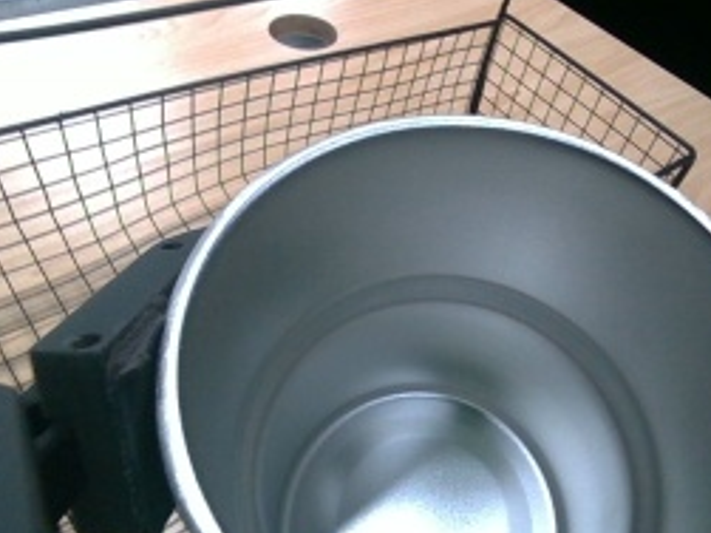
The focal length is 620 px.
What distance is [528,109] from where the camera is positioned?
424 millimetres

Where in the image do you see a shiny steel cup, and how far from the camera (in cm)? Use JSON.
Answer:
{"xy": [485, 398], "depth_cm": 11.1}

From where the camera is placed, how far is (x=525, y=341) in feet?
0.34

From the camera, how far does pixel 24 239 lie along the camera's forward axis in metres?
0.31

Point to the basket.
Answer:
(29, 197)

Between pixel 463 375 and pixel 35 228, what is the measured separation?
0.27 m

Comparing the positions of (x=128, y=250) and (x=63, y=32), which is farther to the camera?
(x=128, y=250)

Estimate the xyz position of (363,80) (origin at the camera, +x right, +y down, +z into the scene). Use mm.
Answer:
(7, -127, 427)

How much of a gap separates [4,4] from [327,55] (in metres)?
1.62

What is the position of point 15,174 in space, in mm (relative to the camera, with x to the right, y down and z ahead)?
(-170, -47, 341)

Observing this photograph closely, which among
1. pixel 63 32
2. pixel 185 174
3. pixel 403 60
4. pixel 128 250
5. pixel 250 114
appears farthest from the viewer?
pixel 403 60

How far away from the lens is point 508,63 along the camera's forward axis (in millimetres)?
459

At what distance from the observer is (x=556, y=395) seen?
10.2cm

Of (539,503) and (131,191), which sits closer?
(539,503)

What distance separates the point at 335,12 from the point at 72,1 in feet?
4.63

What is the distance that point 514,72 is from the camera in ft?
1.49

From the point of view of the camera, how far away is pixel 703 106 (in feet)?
1.52

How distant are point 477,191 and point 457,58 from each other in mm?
400

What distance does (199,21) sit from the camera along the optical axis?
0.46 metres
